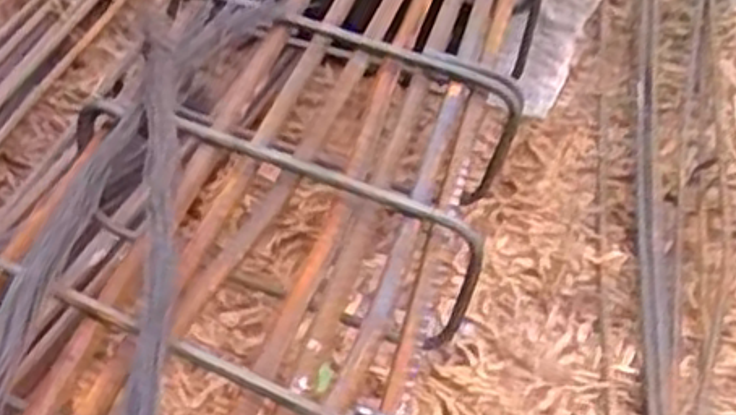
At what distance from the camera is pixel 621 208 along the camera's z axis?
961 mm

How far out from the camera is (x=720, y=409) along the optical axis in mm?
813

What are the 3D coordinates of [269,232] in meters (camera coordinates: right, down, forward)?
(-0.085, 0.022, 0.906)

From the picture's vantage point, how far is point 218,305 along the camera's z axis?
0.833 metres

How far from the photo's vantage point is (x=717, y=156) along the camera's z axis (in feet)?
3.417

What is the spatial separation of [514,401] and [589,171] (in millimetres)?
289

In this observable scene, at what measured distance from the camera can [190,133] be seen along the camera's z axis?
0.614m

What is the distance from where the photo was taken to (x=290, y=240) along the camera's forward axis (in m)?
0.888

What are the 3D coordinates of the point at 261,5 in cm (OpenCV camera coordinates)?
(-7.3, -13.6, 71.6)

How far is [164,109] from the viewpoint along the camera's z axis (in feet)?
1.905

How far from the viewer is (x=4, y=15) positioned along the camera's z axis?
1.097 m

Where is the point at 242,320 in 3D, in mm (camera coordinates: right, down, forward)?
(-99, 89, 823)

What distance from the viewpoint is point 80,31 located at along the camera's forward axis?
1074 mm
